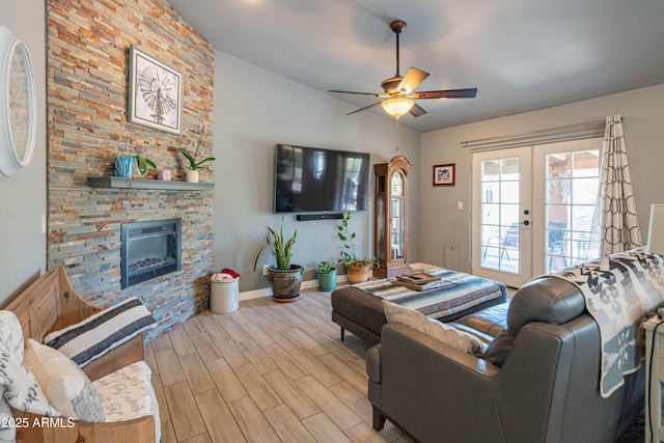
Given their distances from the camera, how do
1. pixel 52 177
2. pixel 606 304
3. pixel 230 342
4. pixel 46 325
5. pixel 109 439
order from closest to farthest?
pixel 109 439
pixel 606 304
pixel 46 325
pixel 52 177
pixel 230 342

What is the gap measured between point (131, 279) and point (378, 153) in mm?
3950

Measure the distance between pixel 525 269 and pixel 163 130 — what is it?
4839mm

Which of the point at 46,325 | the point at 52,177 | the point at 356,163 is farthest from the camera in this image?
the point at 356,163

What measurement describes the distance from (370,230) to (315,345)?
2706 millimetres

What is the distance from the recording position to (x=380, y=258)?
5242mm

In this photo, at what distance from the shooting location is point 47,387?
999 millimetres

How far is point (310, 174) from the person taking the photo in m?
4.48

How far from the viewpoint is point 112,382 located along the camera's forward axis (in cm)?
155

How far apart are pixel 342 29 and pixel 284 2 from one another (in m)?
0.58

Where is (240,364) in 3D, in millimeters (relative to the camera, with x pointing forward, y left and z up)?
(2609, 738, -1150)

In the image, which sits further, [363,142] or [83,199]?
[363,142]

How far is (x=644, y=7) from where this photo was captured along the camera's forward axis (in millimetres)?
2322

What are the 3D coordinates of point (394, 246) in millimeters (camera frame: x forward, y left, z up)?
(5219, -1009, -400)

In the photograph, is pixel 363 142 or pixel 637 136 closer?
pixel 637 136

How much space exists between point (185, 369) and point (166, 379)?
6.3 inches

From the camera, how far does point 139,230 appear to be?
290 cm

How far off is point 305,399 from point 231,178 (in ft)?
8.91

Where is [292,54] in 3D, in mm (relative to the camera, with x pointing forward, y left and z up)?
(3684, 453, 1895)

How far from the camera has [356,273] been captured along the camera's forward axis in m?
4.82

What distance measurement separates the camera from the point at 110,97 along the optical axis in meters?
2.58

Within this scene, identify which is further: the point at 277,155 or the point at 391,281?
the point at 277,155

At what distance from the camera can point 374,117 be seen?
5.31 metres
